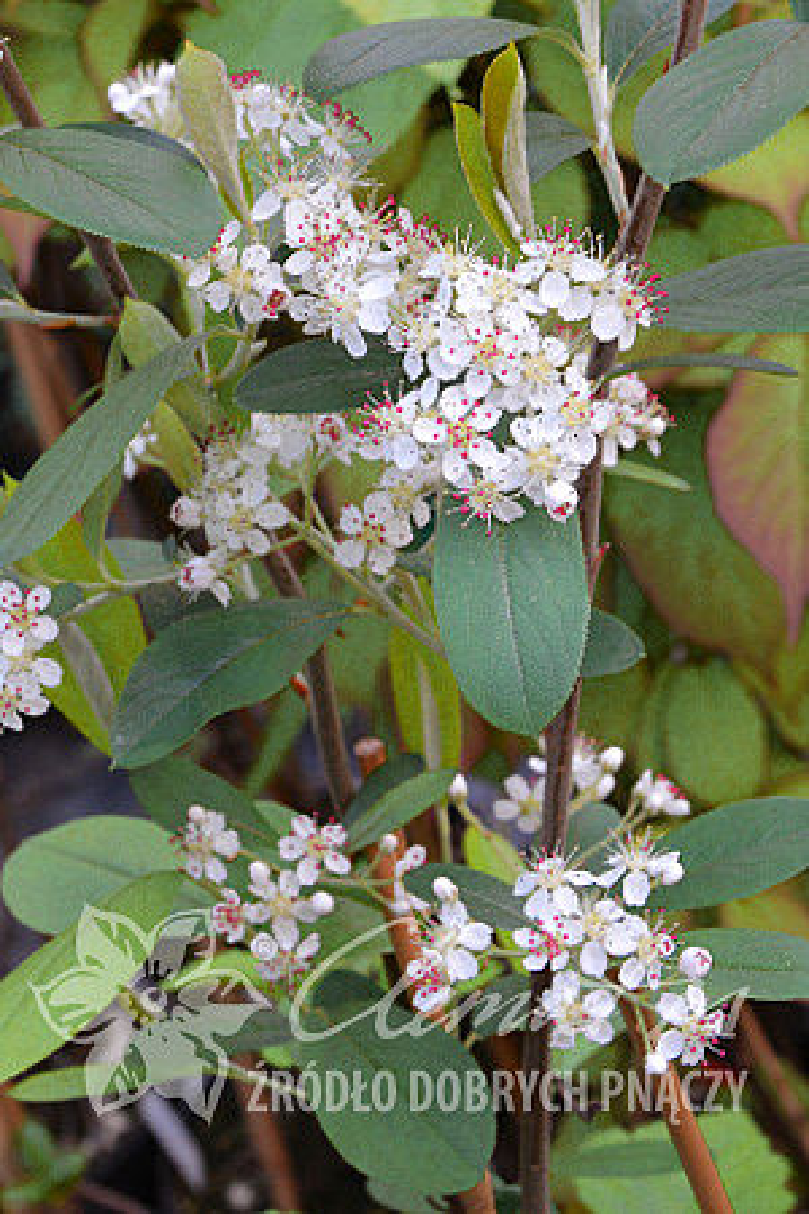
Q: camera to the white flower at (578, 1013) distance pls
I need it in centimeters.
A: about 33.0 cm
Q: Would you mind estimating how wide the white flower at (578, 1013) is? I need it in centimeters.
A: about 1.1 cm
Q: Measure how far the white flower at (578, 1013) and the oval green leaf at (405, 49) are from each other. I need it in centimeters.
A: about 15.9 cm
